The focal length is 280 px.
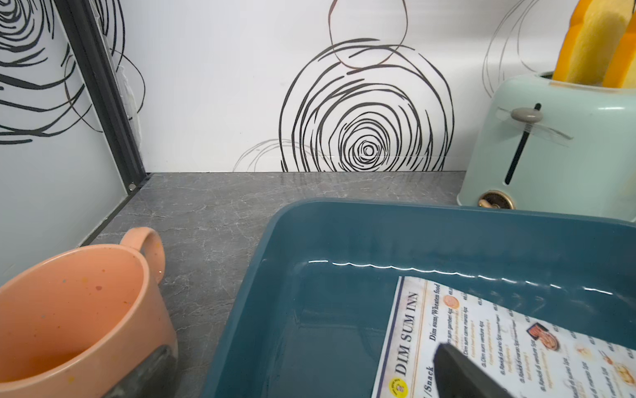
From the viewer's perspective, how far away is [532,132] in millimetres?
276

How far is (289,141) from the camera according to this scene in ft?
1.654

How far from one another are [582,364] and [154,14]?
2.031ft

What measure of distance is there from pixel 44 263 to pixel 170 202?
0.236 meters

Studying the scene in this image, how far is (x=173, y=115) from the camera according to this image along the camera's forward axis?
1.550 ft

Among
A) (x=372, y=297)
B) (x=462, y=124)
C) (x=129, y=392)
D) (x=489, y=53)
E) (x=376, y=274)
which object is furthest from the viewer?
(x=462, y=124)

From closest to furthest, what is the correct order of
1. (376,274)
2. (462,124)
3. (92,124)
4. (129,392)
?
(129,392) → (376,274) → (92,124) → (462,124)

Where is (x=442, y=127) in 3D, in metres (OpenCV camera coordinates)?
(0.220, -0.119, 0.505)

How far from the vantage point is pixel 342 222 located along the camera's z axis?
11.01 inches

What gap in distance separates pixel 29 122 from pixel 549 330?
0.578 metres

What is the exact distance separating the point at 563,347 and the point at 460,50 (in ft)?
1.302

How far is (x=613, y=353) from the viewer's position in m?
0.233

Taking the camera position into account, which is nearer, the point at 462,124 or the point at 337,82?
the point at 337,82

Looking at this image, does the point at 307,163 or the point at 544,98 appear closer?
the point at 544,98

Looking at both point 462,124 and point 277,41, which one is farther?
point 462,124

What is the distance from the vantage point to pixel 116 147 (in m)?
0.443

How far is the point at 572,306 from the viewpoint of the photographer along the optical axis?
0.268 metres

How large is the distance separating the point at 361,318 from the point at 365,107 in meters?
0.347

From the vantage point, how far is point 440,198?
0.425 metres

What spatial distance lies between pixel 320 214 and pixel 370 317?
0.098 meters

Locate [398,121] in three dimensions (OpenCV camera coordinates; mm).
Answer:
(140, -128, 498)

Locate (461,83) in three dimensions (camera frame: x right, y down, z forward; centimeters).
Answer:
(23.8, -18.0, 47.2)

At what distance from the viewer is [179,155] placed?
500 millimetres
